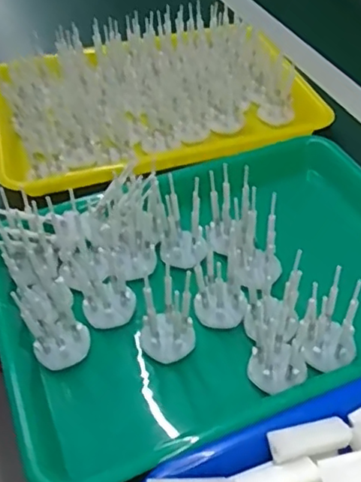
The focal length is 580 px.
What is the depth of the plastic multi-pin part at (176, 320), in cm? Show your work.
Endpoints: (166, 265), (173, 363)
Real span ~ 6.7 cm
Span in pixels = sqrt((173 - 166)**2 + (363 - 265)**2) = 98 px
Distance = focal length * real span / span in pixels = 580 * 6.7 / 98 = 39.7 cm
